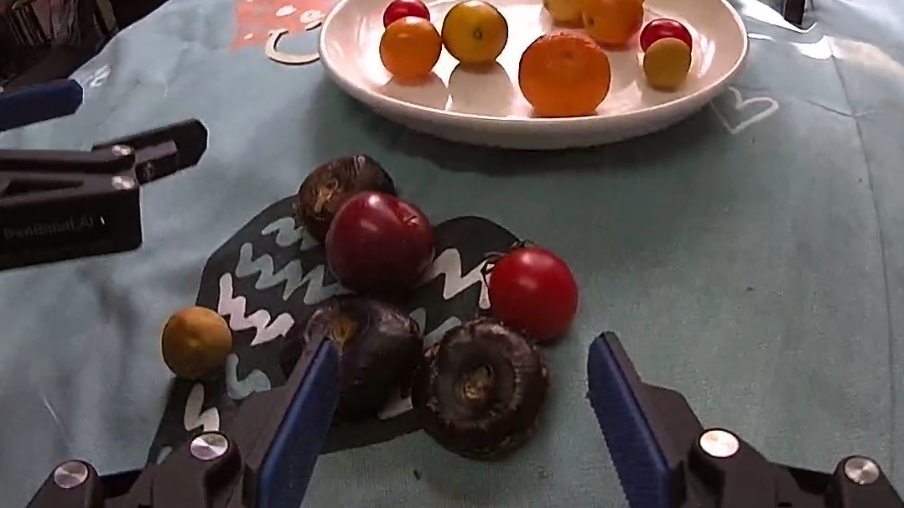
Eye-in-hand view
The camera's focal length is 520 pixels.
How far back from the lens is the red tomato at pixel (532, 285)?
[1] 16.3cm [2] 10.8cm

[1]

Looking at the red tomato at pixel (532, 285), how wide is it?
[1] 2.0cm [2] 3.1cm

[2]

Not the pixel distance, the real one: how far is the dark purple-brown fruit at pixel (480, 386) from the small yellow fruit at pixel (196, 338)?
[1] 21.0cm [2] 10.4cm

[2]

